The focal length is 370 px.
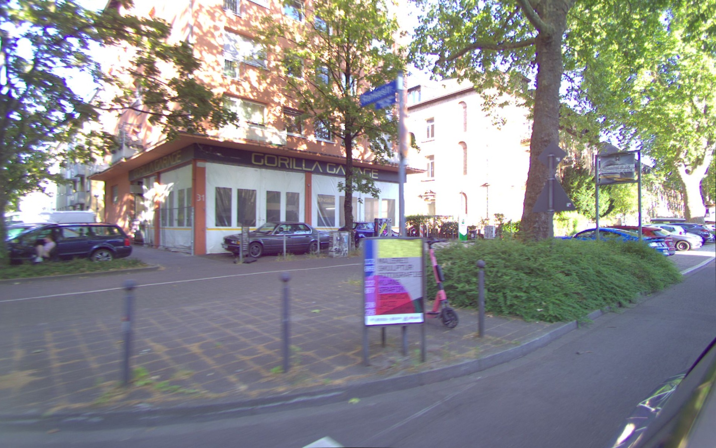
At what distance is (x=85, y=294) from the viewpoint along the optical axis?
24.8ft

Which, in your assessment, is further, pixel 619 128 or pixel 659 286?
pixel 619 128

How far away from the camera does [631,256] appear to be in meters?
8.66

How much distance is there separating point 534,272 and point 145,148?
17235 mm

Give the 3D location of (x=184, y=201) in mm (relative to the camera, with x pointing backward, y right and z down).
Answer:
(-16803, -7657, -778)

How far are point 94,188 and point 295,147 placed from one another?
2539cm

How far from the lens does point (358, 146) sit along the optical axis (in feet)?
69.6

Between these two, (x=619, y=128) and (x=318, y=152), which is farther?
(x=619, y=128)

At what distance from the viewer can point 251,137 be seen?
15.9m

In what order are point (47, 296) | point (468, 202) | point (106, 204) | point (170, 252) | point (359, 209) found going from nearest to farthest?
point (47, 296) → point (170, 252) → point (359, 209) → point (106, 204) → point (468, 202)

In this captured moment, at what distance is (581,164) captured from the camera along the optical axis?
39.1 meters

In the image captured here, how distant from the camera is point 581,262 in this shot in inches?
273

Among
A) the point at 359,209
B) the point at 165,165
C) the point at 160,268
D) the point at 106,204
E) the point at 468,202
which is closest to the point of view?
the point at 160,268

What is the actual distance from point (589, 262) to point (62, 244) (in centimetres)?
1443

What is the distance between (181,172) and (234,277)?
9.63 m

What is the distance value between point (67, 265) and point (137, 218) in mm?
12059

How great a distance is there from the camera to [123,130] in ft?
66.5

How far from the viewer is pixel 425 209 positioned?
36628mm

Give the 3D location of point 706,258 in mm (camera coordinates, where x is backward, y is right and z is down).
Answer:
(-16967, 16178, 1703)

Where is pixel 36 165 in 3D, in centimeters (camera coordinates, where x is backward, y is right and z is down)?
(-2869, -2452, -408)

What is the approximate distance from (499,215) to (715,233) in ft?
56.8

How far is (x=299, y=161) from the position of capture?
18698mm

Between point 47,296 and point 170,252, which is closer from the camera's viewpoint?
point 47,296
